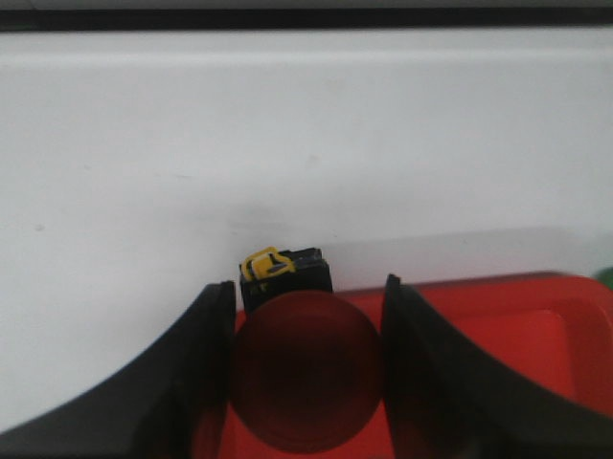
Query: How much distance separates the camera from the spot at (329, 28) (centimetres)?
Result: 31 centimetres
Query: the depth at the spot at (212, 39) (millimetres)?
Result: 298 millimetres
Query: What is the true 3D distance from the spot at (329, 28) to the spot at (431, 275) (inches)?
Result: 7 inches
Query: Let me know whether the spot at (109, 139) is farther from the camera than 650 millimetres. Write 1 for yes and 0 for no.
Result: 0
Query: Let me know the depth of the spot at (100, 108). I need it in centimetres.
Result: 28 centimetres
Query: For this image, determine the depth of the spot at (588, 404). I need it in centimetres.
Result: 29 centimetres
